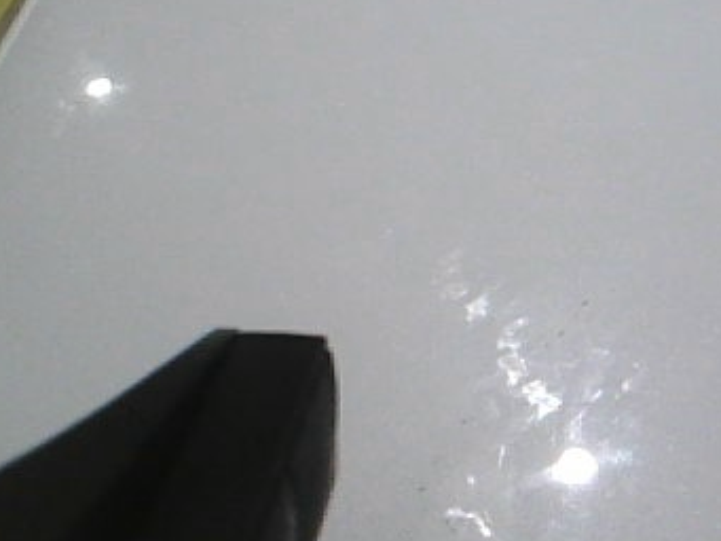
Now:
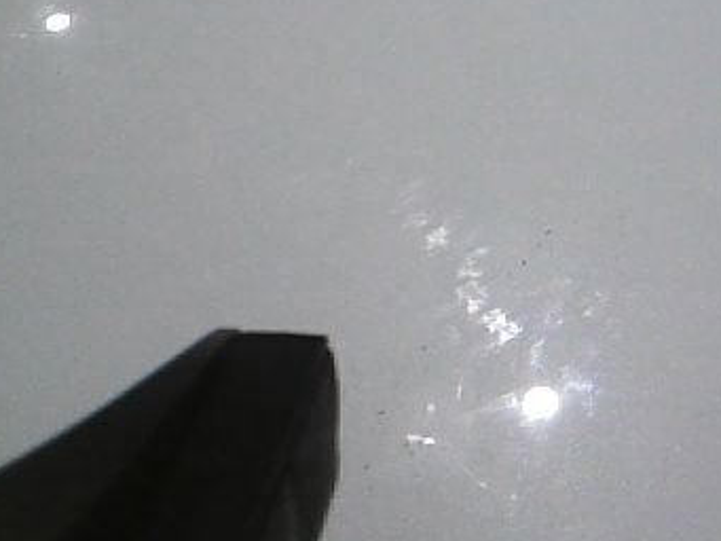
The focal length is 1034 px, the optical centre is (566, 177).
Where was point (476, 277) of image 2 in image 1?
[515, 349]
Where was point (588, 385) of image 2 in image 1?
[629, 459]
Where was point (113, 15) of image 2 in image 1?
[157, 94]
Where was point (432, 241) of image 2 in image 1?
[472, 312]
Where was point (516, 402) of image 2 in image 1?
[557, 477]
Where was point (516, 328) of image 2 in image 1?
[556, 401]
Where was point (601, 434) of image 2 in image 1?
[642, 509]
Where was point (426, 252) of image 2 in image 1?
[466, 323]
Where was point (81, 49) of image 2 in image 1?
[127, 128]
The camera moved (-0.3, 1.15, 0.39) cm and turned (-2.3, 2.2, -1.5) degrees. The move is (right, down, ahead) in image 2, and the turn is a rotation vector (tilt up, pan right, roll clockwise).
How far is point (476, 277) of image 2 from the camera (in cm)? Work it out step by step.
In image 1: (515, 349)
Lens distortion: small
With the camera's turn undone = (515, 349) rotated by (2.3, -2.2, 1.5) degrees = (472, 305)
Parallax in y = 305 − 277 = 28 px
Pixels from centre = 305 − 177 = 128 px
Depth = (focal length × move down − pixels from centre × move ahead) ÷ parallax = (1034 × 1.15 − 128 × 0.39) ÷ 28 = (1189.1 − 49.92) ÷ 28 = 1139.18 ÷ 28 = 40.7 cm
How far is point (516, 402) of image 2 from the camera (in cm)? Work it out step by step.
In image 1: (557, 477)
Lens distortion: small
With the camera's turn undone = (557, 477) rotated by (2.3, -2.2, 1.5) degrees = (510, 432)
Parallax in y = 432 − 402 = 30 px
Pixels from centre = 432 − 177 = 255 px
Depth = (focal length × move down − pixels from centre × move ahead) ÷ parallax = (1034 × 1.15 − 255 × 0.39) ÷ 30 = (1189.1 − 99.45) ÷ 30 = 1089.65 ÷ 30 = 36.3 cm
